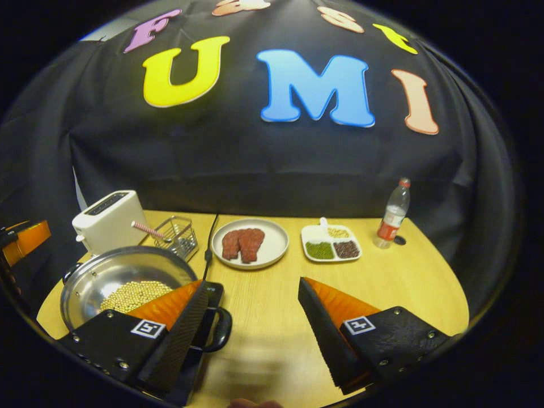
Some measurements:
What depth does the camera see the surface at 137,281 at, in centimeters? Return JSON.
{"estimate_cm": 25.6}
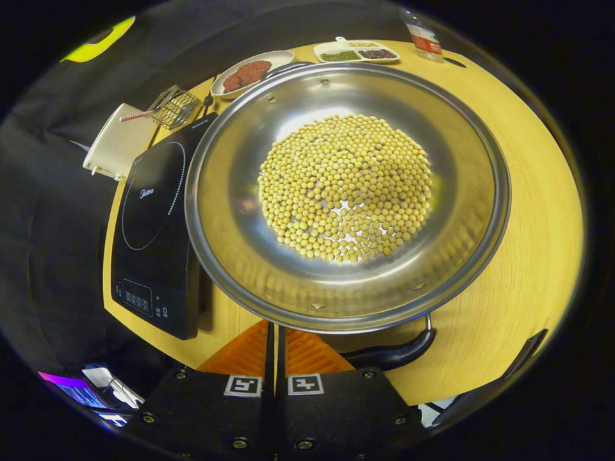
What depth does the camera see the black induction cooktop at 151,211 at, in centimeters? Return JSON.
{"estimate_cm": 22.8}
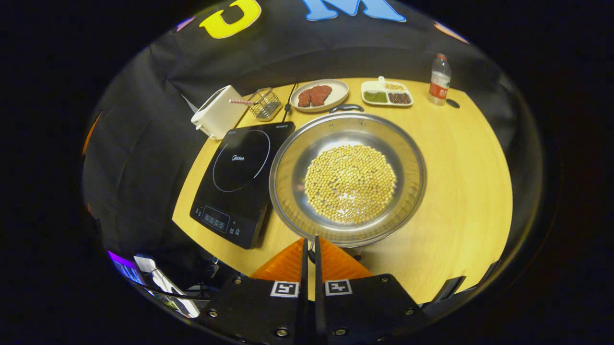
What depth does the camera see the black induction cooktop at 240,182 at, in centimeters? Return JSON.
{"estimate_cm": 33.1}
